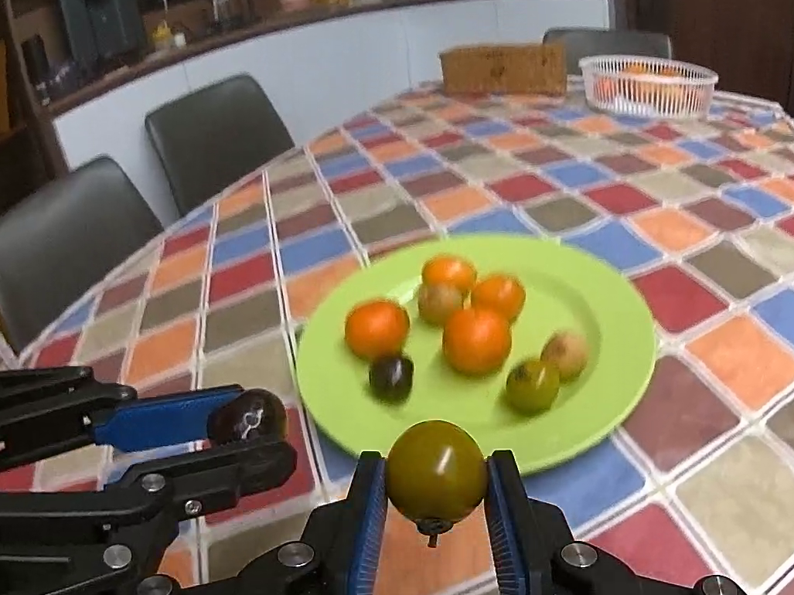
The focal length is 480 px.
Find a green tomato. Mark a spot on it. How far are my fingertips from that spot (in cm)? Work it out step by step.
Where the fingertips would meet: at (439, 467), depth ≈ 12.9 cm
Green tomato: at (436, 470), depth ≈ 11.1 cm
Ahead = object depth - fingertip depth = 11.1 - 12.9 = -1.8 cm
Right of the fingertips ≈ -0.1 cm
Down from the fingertips ≈ -0.4 cm
Distance = √(ahead² + right² + down²) = √((-1.8)² + (-0.1)² + (-0.4)²) = 1.8 cm
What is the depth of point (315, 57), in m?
1.370
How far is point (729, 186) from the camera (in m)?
0.455
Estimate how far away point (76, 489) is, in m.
0.243
